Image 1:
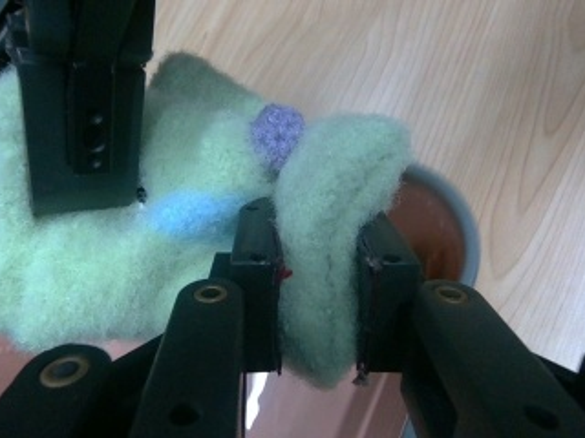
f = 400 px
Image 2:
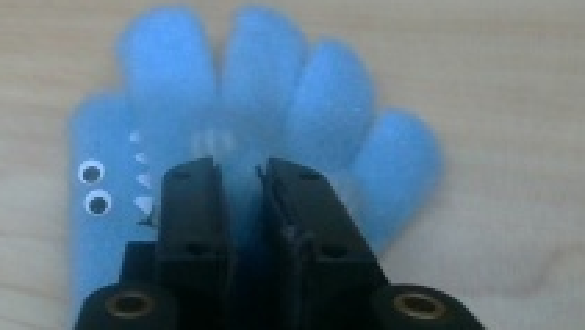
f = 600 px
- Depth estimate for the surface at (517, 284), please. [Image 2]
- 14 cm
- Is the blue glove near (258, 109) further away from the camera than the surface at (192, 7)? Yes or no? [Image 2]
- no
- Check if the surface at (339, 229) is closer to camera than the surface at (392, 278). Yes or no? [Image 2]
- yes
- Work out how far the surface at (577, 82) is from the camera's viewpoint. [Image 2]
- 17 cm
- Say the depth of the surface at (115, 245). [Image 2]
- 12 cm
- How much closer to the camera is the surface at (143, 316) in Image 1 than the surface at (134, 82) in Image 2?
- 7 cm
